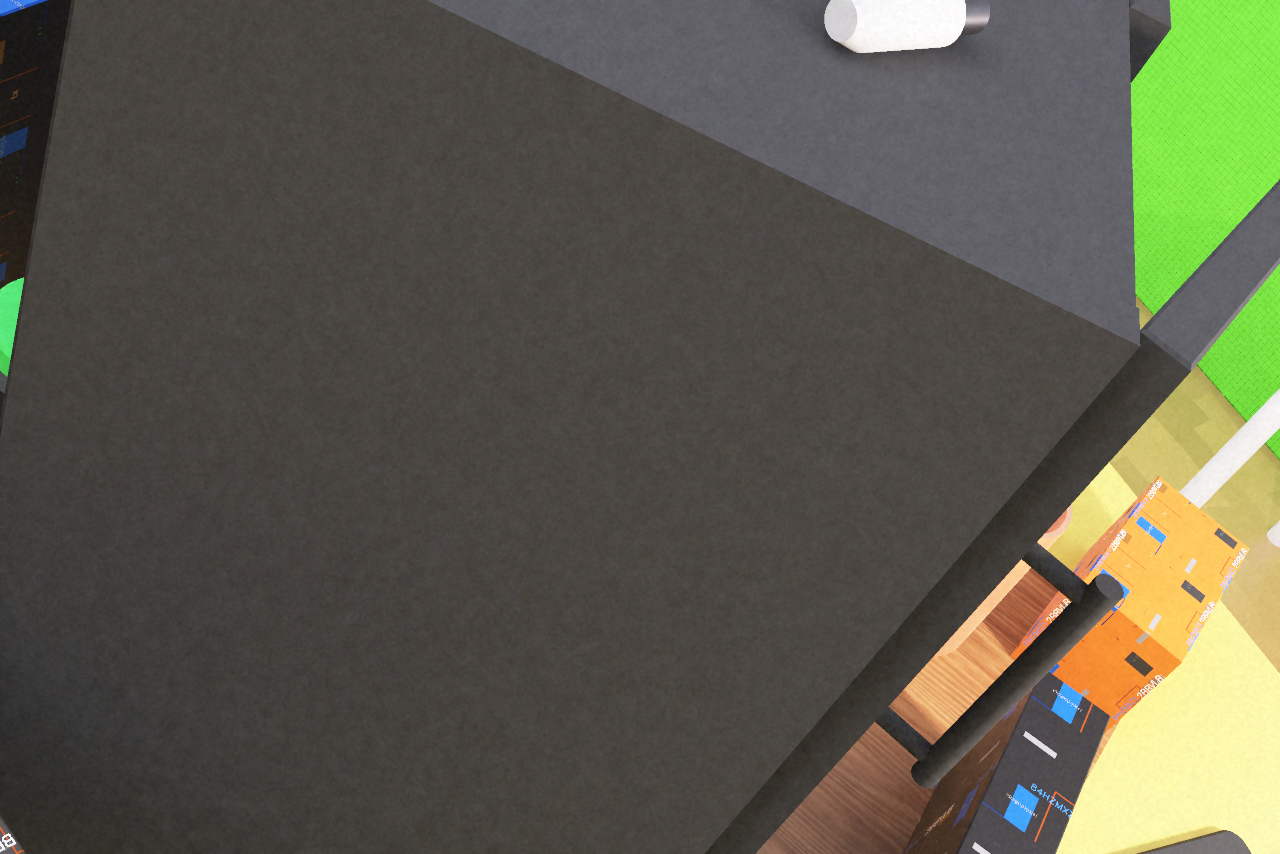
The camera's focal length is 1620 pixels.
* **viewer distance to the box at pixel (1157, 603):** 871 millimeters
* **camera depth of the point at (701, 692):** 453 millimeters
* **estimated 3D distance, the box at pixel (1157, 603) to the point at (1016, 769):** 191 millimeters
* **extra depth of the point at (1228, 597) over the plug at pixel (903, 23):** 1648 millimeters
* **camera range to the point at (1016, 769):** 727 millimeters
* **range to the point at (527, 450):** 407 millimeters
